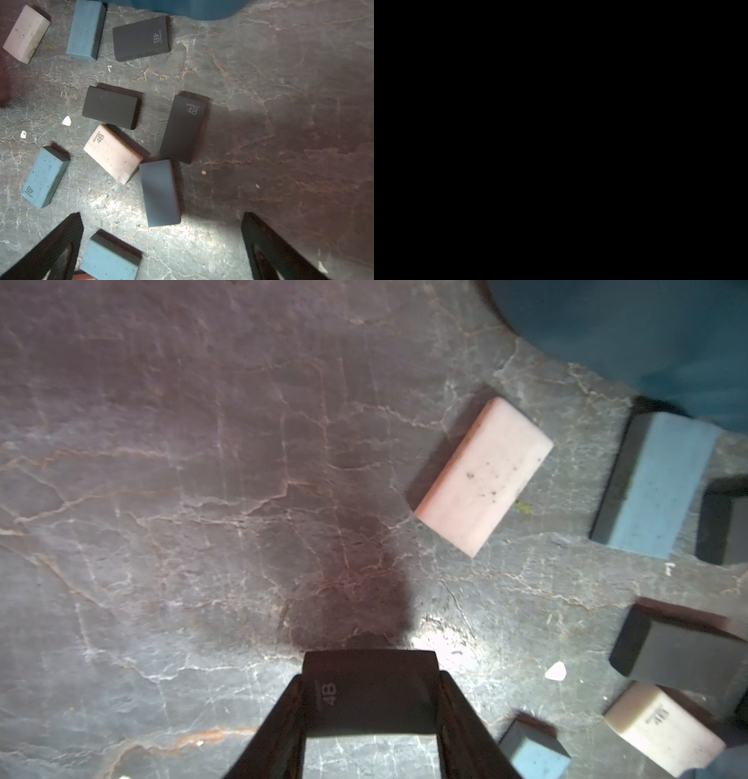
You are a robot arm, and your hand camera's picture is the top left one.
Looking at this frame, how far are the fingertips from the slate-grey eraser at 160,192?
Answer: 3 cm.
